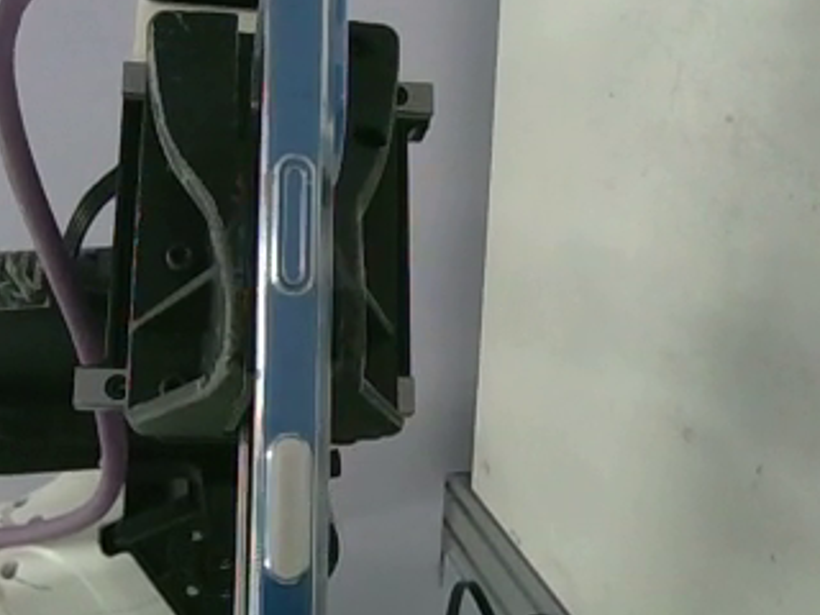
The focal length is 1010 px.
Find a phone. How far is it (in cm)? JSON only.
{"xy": [288, 336], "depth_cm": 13.9}
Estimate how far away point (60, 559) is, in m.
0.353
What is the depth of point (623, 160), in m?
0.462
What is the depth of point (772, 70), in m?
0.346
